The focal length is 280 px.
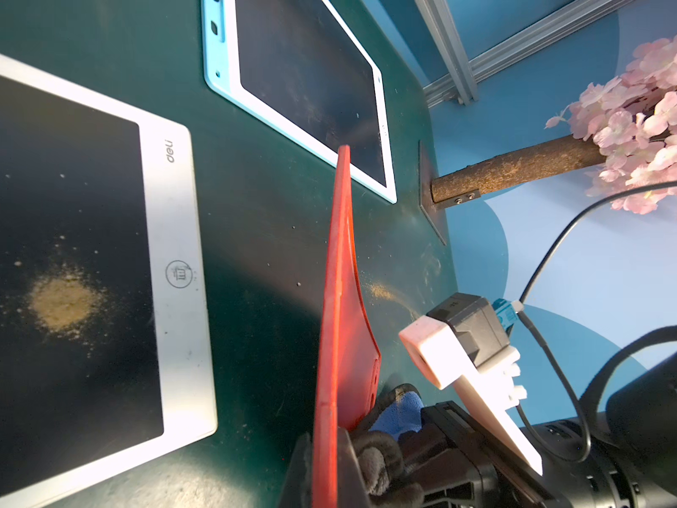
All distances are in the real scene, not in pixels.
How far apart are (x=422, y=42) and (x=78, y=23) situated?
1.738ft

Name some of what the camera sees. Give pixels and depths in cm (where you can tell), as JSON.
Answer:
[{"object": "red board", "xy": [340, 308]}, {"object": "drawing tablet", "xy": [50, 263], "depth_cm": 9.9}]

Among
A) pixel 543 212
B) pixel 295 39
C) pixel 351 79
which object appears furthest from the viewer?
pixel 543 212

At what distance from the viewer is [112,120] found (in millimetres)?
126

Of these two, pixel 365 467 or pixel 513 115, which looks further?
pixel 513 115

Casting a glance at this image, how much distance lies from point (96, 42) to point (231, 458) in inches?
7.88

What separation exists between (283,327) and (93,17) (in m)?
0.176

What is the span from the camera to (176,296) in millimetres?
134

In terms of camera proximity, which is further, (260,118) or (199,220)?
(260,118)

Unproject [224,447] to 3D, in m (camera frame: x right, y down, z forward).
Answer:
(-0.061, 0.097, 0.141)

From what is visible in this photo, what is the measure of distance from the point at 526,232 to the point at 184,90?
64.4 cm

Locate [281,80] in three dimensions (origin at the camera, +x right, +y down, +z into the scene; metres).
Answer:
(-0.047, -0.127, 0.231)

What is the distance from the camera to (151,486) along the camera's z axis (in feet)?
0.363

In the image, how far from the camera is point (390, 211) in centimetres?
38.3

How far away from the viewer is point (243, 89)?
0.194 metres

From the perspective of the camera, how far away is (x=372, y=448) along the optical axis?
158 millimetres

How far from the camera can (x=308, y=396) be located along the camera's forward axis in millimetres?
200

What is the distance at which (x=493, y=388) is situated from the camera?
0.492ft
